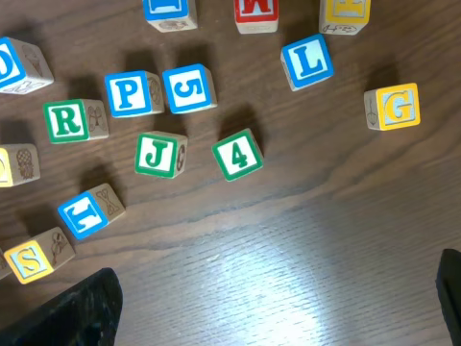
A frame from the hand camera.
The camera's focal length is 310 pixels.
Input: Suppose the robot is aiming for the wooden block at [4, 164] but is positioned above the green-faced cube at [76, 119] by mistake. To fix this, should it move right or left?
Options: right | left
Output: left
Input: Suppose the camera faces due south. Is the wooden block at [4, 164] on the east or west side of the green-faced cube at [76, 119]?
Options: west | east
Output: east
